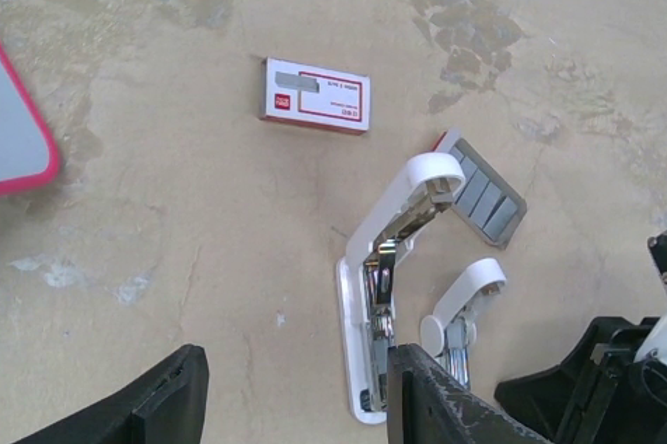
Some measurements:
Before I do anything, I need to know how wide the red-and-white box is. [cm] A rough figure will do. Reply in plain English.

In reality, the red-and-white box is 4 centimetres wide.

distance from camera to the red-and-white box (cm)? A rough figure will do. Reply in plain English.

Looking through the camera, the red-and-white box is about 37 centimetres away.

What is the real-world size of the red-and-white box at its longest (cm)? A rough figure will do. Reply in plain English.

The overall length of the red-and-white box works out to 7 centimetres.

